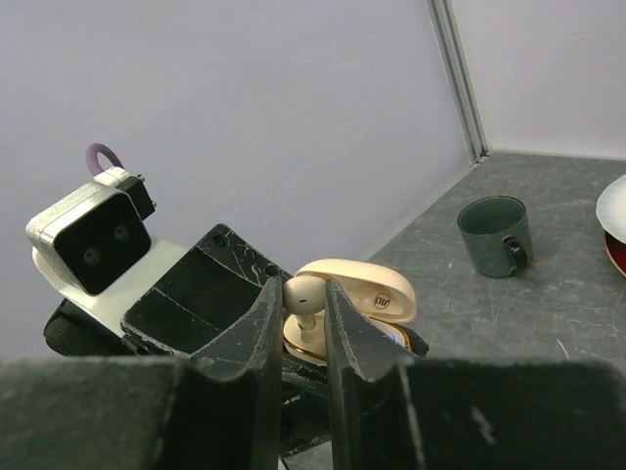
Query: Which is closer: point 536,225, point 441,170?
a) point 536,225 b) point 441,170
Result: a
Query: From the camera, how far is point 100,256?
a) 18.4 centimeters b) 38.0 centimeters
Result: a
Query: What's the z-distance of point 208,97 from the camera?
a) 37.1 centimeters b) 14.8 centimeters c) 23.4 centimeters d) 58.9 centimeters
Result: d
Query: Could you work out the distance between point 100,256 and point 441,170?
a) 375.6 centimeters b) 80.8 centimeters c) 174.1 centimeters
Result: b
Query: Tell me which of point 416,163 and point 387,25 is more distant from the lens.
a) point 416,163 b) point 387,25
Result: a
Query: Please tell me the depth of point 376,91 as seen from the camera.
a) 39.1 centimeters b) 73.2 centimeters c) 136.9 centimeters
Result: b
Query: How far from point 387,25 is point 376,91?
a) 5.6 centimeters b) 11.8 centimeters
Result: b
